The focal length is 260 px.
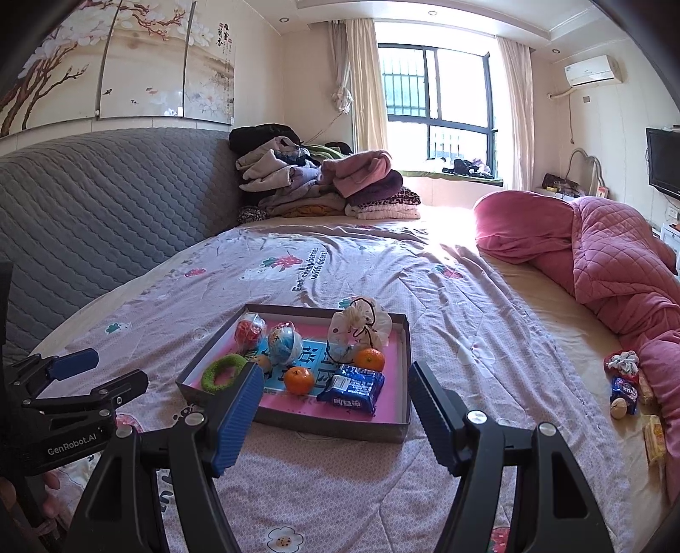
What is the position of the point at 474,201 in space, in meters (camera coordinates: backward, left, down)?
(-2.531, -1.557, -1.087)

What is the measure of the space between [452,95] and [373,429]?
3.928 m

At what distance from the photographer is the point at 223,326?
0.427 metres

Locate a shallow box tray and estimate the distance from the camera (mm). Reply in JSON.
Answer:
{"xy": [340, 428], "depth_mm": 255}

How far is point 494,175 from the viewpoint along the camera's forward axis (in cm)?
271.1

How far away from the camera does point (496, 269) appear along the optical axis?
2.156ft

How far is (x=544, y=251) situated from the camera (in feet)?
1.967

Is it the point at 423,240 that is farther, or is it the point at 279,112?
the point at 279,112

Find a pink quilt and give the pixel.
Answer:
(608, 251)

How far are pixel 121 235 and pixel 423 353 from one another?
970 millimetres

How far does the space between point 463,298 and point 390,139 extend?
8.394 ft

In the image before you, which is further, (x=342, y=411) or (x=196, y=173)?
(x=196, y=173)

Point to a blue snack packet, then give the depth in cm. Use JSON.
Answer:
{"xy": [351, 388], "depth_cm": 29.6}

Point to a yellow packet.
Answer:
(653, 438)

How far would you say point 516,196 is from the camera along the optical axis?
26.40 inches

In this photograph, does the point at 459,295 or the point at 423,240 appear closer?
the point at 459,295

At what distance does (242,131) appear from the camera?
1272 mm

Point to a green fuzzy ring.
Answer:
[222, 371]

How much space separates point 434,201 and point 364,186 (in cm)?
183.4

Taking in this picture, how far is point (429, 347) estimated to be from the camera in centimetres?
39.9

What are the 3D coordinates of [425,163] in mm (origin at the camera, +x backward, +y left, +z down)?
(-2696, -1046, -1598)

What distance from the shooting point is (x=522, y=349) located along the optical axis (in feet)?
1.160

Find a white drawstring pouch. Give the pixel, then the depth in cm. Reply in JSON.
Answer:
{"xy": [359, 326], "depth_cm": 38.2}
